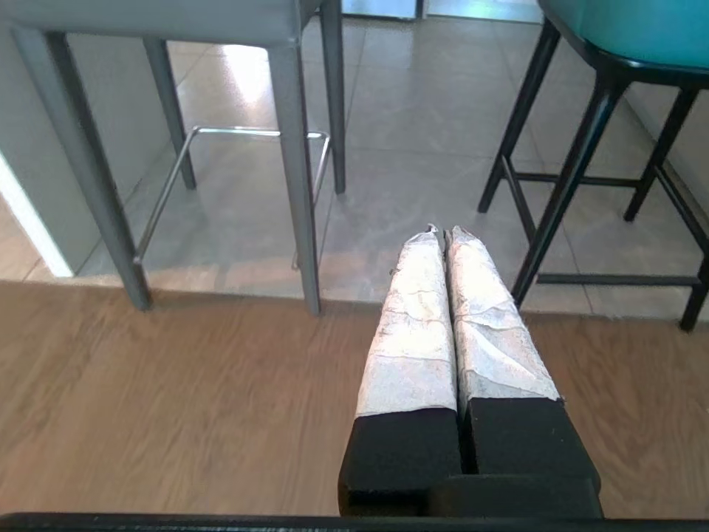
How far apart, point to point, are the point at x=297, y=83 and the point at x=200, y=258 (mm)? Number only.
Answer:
571
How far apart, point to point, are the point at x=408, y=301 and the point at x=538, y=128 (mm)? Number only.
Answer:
1646
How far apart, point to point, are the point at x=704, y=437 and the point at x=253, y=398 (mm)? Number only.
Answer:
809
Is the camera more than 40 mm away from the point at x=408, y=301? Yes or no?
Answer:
yes
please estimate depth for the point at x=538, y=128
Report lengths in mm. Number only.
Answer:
1560
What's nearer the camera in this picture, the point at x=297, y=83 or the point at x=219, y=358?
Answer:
point at x=297, y=83
